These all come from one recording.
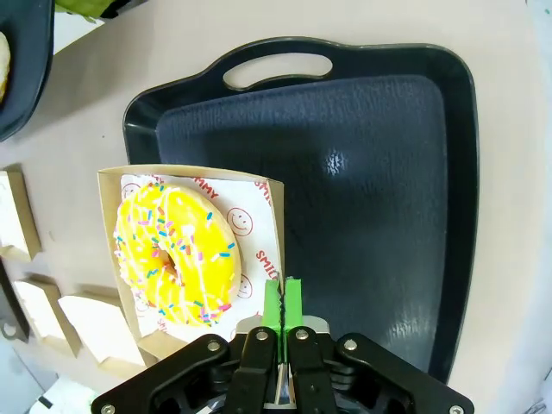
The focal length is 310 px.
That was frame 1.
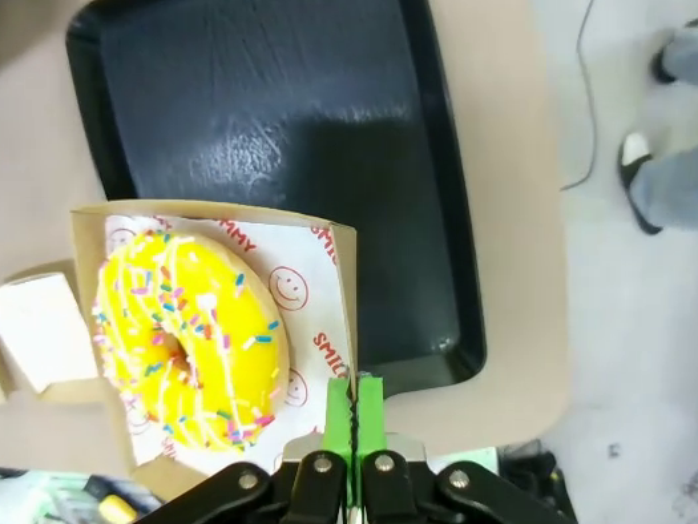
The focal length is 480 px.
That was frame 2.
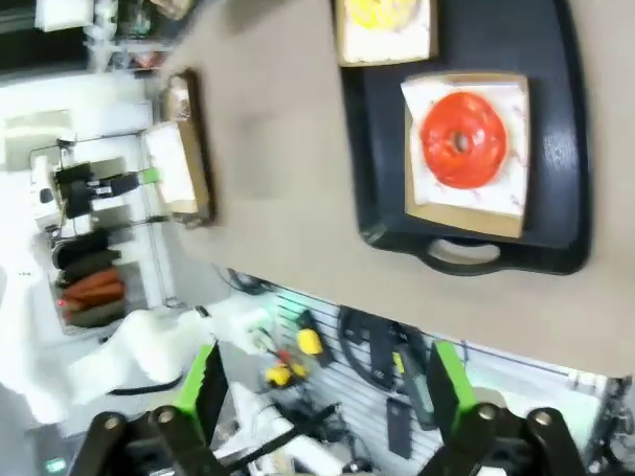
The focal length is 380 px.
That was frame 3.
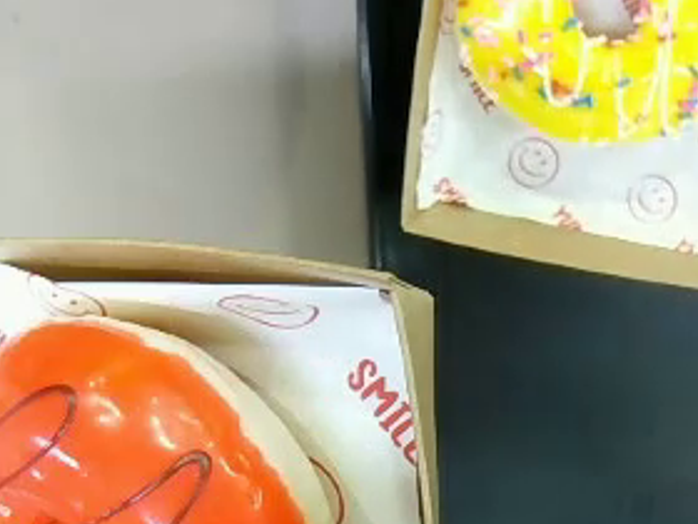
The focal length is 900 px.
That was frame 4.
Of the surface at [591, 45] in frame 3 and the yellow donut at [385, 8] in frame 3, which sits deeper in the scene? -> the yellow donut at [385, 8] in frame 3
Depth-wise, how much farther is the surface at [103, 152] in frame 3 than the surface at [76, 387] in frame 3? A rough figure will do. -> 284 cm
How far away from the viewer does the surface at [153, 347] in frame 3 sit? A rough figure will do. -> 89 cm
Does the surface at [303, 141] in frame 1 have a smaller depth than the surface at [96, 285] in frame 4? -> no
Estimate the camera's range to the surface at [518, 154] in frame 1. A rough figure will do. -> 20 cm
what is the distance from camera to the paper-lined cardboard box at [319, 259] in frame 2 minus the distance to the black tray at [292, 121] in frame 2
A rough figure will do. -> -21 cm
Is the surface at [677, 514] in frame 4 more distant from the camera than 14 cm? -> yes
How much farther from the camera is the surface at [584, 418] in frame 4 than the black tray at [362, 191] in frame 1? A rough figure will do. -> 11 cm
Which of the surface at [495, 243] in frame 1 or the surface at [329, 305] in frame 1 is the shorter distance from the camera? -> the surface at [495, 243] in frame 1
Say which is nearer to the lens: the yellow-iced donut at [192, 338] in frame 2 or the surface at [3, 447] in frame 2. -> the yellow-iced donut at [192, 338] in frame 2
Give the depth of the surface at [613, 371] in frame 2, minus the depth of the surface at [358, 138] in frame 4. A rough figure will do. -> 106 cm
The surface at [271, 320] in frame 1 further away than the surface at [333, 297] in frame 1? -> no
